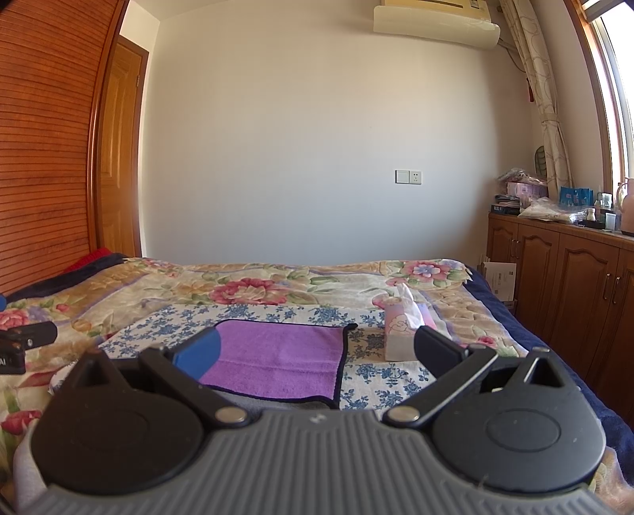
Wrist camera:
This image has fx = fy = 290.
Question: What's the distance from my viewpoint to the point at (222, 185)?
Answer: 1.83 m.

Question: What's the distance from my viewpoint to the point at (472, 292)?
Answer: 0.84 m.

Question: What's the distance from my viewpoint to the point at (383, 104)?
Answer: 1.64 m.

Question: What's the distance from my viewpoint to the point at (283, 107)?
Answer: 1.70 m.

